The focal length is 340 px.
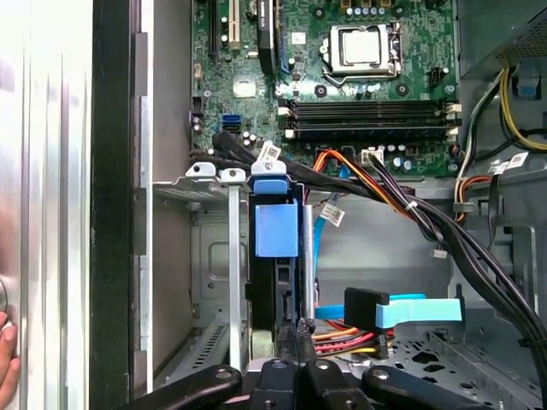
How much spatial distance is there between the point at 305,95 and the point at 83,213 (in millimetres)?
244

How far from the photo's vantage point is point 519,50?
26.8 cm

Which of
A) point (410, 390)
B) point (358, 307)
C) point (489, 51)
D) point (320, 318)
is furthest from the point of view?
point (489, 51)

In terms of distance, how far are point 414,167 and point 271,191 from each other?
0.631ft

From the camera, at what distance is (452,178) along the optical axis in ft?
1.022

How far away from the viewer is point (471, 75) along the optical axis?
0.310 metres

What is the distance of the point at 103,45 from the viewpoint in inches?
6.15

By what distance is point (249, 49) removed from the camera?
1.031ft

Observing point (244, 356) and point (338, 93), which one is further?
point (338, 93)

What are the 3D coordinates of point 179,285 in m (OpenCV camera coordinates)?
(-0.077, 0.063, 0.276)

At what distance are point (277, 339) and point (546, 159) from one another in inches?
8.11

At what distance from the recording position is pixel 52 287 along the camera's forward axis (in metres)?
0.331

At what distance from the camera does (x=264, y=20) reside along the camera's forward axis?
0.246m

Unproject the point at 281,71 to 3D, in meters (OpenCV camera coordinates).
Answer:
(0.007, -0.127, 0.311)

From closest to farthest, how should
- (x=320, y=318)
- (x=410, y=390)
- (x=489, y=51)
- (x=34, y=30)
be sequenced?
(x=410, y=390), (x=320, y=318), (x=489, y=51), (x=34, y=30)

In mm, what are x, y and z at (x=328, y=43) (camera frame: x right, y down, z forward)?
(51, -153, 311)

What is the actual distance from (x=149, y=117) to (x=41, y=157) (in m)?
0.245

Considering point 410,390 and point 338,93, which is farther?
point 338,93

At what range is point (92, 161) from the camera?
0.505 ft

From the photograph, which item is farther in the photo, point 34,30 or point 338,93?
point 34,30

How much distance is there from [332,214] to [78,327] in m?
0.270

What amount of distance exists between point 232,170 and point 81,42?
285 mm

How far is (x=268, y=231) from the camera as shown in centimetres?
16.8
